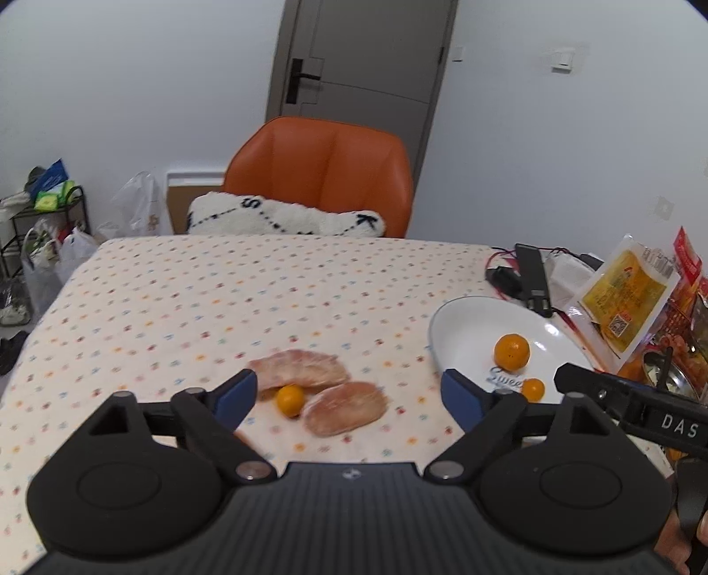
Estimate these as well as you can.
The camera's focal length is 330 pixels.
Swinging the camera right or left would put the larger orange at (511, 352) closer to the centre of view. Which is it?
right
If the larger orange at (511, 352) slid into the small orange at (290, 400), which way would the small orange at (290, 400) get knocked from the camera's view, left or right?
left
